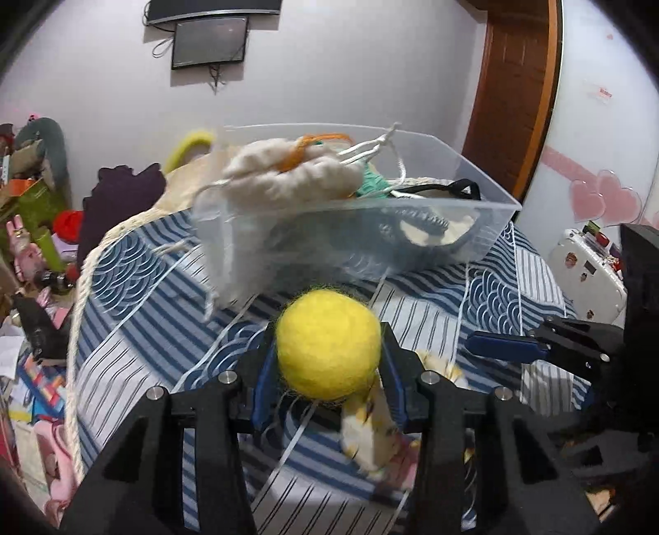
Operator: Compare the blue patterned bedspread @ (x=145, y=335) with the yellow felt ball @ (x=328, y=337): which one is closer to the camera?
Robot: The yellow felt ball
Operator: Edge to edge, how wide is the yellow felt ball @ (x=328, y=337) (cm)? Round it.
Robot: Approximately 4 cm
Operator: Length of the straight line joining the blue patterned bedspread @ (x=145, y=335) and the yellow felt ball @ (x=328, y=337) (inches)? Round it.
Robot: Approximately 5 in
